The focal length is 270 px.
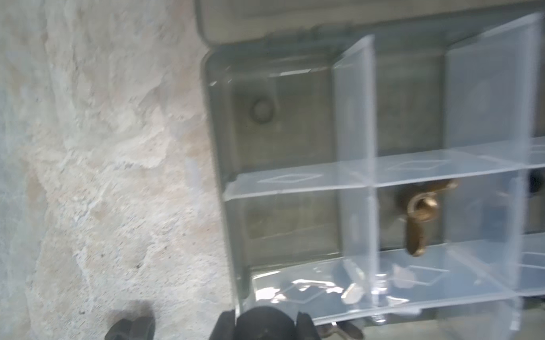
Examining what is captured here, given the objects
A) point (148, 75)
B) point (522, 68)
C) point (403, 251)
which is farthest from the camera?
point (403, 251)

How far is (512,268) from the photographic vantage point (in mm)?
148

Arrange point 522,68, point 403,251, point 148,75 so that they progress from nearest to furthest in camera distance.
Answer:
point 522,68
point 148,75
point 403,251

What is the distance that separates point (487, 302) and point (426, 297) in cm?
4.2

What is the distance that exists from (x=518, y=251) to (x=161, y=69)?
22.7 cm

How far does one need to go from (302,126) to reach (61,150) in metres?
0.164

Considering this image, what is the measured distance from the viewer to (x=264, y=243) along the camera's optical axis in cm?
19.4

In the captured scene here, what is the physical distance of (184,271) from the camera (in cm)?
19.5

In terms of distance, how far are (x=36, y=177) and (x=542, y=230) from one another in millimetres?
360

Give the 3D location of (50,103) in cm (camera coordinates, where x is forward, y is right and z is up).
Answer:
(17.1, -14.7, 4.1)

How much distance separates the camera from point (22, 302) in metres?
0.194

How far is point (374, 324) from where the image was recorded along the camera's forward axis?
0.686 ft

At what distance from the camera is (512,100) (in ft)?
0.454

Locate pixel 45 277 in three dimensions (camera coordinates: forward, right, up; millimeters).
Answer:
(191, -169, -75)

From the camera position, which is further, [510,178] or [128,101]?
[128,101]

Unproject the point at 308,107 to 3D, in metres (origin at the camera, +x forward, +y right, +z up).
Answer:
(0.179, 0.023, 0.039)

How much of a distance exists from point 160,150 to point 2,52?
0.114 m

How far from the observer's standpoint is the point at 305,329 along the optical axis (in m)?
0.081

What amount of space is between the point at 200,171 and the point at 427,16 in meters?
0.173

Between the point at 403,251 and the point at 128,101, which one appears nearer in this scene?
the point at 128,101

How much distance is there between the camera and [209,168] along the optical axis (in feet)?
0.601

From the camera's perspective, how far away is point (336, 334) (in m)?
0.195
